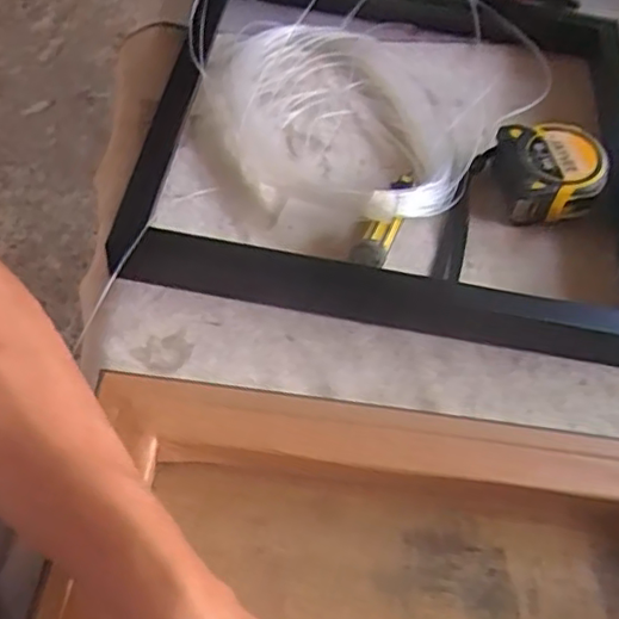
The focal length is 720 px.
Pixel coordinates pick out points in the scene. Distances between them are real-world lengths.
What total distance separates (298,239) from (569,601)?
0.266 meters

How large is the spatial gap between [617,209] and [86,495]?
1.298ft

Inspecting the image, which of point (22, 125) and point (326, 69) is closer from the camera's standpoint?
point (326, 69)

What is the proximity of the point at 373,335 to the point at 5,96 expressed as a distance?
164.2 centimetres

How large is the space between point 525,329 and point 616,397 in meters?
0.067

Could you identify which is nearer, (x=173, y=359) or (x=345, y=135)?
(x=173, y=359)

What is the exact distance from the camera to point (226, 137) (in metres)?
0.513

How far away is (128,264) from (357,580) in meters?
0.226

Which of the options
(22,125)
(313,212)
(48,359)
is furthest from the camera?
(22,125)

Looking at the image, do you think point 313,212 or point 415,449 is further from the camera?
point 313,212

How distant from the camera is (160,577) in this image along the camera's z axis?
0.780 feet

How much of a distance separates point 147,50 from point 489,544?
1.514 feet

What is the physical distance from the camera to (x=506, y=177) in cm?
49.5

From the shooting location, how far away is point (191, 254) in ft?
1.399

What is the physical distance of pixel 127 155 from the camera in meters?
0.514

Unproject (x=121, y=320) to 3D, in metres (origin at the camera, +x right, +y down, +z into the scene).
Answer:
(-0.109, 0.006, 0.415)

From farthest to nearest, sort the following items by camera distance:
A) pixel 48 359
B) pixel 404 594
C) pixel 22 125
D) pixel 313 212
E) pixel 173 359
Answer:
pixel 22 125, pixel 313 212, pixel 173 359, pixel 404 594, pixel 48 359

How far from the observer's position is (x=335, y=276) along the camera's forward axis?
1.402ft

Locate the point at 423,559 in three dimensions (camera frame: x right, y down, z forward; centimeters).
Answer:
(5.5, 12.0, 34.2)

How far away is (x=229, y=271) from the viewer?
0.428 meters

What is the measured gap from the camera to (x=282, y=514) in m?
0.349

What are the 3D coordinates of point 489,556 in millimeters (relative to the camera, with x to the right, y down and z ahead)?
(87, 120, 346)

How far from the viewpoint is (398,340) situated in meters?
0.431
